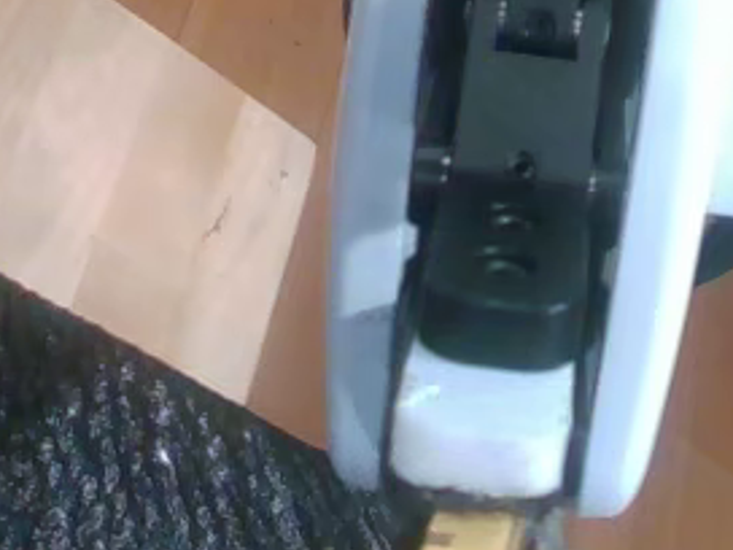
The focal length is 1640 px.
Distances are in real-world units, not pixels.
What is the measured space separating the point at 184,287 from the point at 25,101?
0.100m

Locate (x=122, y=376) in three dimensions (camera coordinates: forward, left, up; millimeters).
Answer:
(553, 80, -33)

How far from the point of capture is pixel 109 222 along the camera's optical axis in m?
0.689

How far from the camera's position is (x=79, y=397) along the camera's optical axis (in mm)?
539

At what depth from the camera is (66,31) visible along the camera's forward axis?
0.701 metres

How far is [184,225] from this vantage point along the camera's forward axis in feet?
2.339

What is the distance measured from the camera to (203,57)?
181.0 cm

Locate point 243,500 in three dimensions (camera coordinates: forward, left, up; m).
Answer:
(0.572, 0.042, -0.078)

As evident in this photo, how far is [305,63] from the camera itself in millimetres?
1908

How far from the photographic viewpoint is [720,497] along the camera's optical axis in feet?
7.004

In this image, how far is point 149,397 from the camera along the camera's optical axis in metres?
0.558

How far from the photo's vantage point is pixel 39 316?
54.0cm

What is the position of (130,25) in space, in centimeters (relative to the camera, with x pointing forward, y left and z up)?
(72.3, 10.2, 10.8)
